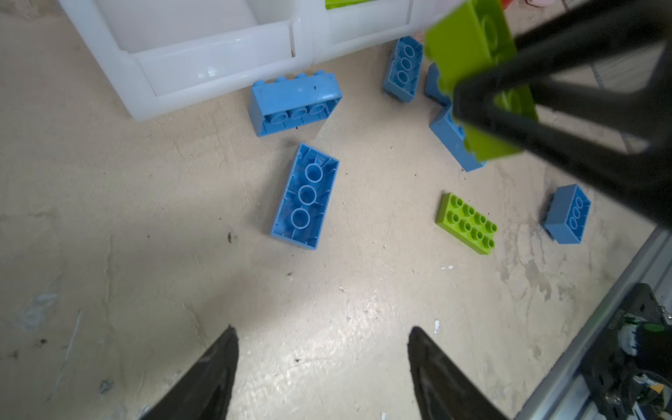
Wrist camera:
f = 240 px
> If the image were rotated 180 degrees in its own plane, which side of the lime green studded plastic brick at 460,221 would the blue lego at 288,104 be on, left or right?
right
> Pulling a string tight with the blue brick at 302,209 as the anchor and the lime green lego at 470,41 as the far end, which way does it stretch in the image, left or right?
right
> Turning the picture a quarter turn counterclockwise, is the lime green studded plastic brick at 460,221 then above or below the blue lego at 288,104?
above
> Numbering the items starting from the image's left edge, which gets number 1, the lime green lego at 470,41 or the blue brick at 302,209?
the blue brick
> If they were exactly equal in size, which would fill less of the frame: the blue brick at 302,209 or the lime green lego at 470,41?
the blue brick
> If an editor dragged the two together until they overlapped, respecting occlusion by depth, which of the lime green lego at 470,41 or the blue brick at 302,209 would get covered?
the blue brick
